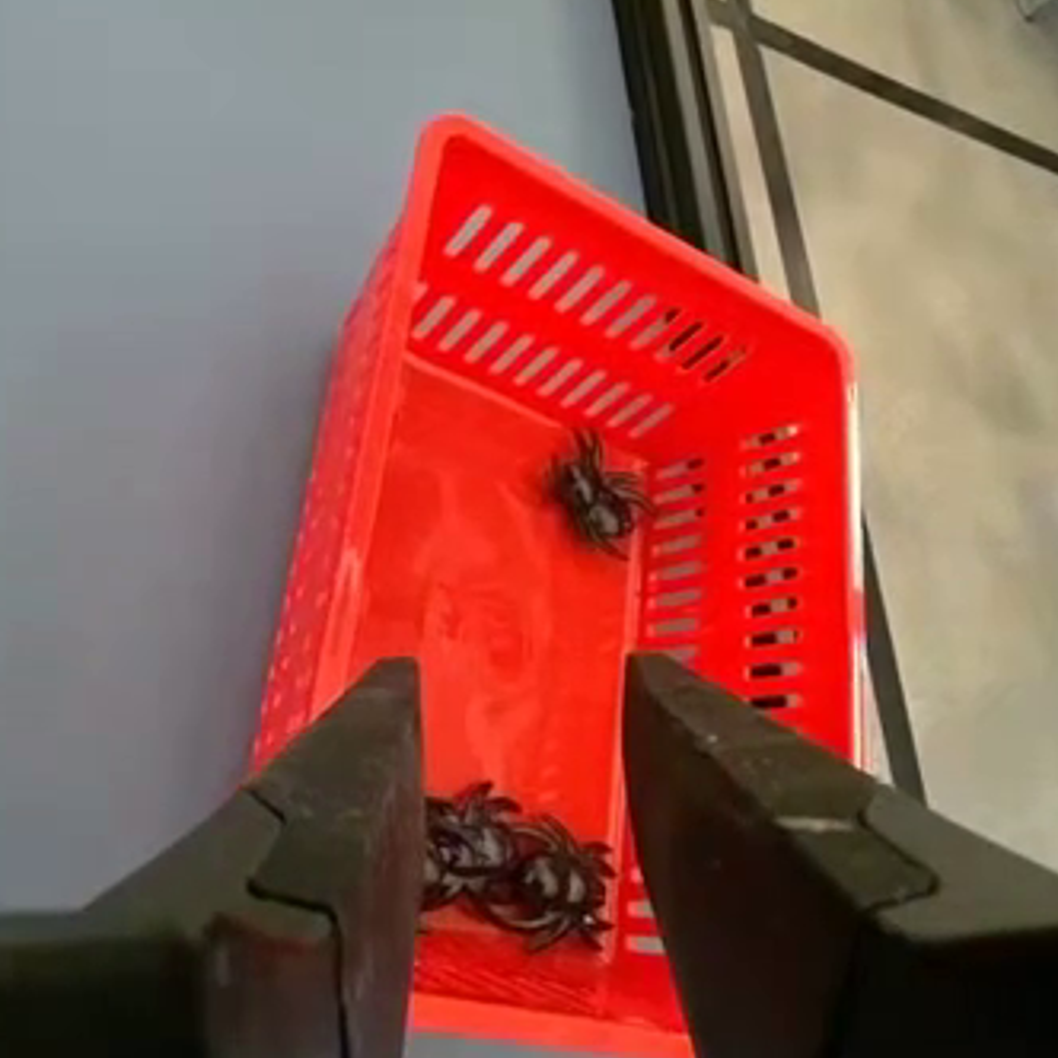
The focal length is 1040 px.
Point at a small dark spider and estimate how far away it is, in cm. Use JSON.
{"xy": [594, 492], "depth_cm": 24.9}
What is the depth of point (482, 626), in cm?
23.0
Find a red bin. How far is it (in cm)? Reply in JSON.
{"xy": [546, 323], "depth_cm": 22.8}
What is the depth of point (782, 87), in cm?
187.0
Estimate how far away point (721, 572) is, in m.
0.238
